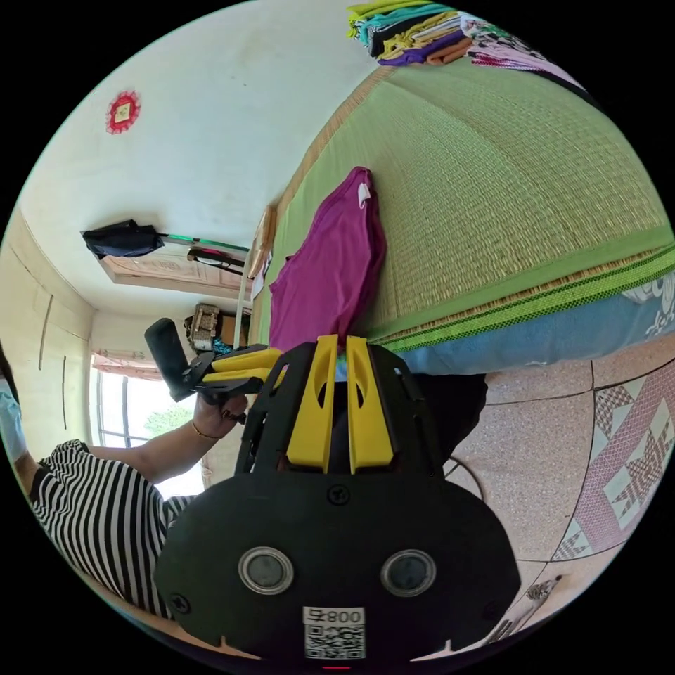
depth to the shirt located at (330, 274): 15 inches
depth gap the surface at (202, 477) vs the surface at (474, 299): 96 inches
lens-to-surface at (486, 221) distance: 5 inches
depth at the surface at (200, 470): 104 inches
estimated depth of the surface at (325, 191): 19 inches
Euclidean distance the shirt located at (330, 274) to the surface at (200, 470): 168 inches
